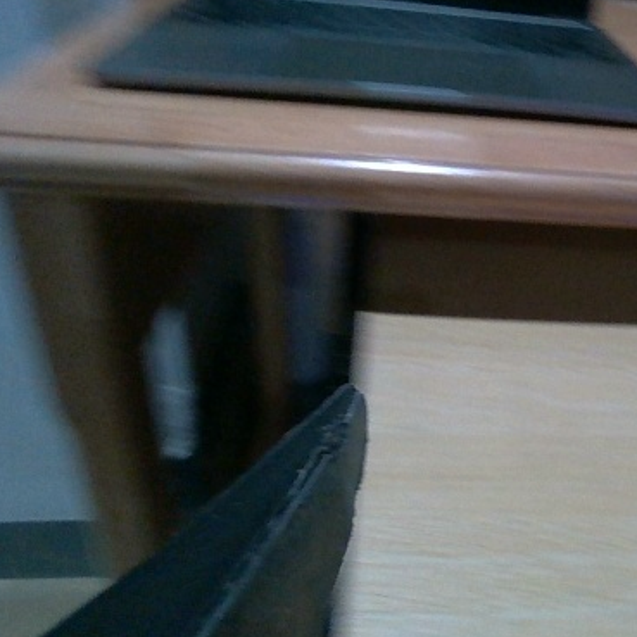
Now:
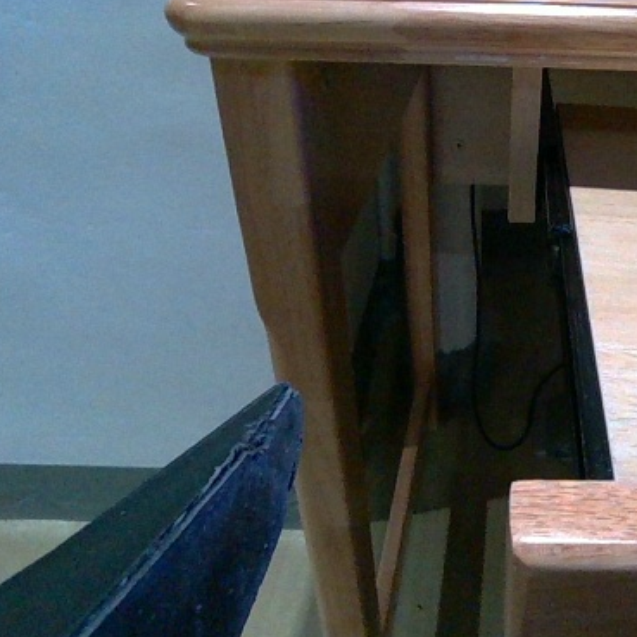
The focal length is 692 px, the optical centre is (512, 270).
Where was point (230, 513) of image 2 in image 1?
on the gripper
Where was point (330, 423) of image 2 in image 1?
[138, 512]
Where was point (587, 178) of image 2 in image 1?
[388, 300]
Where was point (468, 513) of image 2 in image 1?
hidden
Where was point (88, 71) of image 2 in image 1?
out of view
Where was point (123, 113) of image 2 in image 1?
out of view
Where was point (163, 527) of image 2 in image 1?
on the gripper
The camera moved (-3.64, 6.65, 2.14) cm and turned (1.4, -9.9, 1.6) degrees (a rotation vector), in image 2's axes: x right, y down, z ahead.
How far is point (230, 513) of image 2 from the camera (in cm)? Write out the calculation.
Same point in image 1: it moves with the camera, so can't triangulate
Depth ≈ 7.9 cm
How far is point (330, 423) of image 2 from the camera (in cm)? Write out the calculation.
Same point in image 1: (138, 512)
Lens distortion: small
Corrected for the turn = (138, 512) rotated by (-1.4, 9.9, -1.6) degrees = (285, 521)
Shift in y = 521 - 423 = 98 px
Pixels from centre = 521 - 270 = 251 px
Depth = (focal length * move down - pixels from centre * move ahead) / shift = (692 * 6.65 - 251 * 2.14) / 98 = (4601.8 - 537.14) / 98 = 4064.66 / 98 = 41.5 cm
